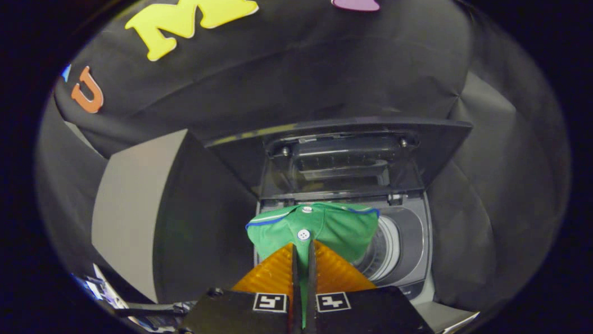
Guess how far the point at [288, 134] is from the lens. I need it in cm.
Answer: The depth is 20.1 cm.
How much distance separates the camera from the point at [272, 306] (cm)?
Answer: Depth: 5.3 cm.
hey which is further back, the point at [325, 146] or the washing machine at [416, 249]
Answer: The washing machine at [416, 249] is more distant.
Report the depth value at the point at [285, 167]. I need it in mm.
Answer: I'd estimate 264 mm.
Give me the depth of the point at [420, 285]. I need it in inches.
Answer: I'd estimate 8.4 in.
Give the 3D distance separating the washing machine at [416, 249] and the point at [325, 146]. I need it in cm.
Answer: 29.1 cm or so.
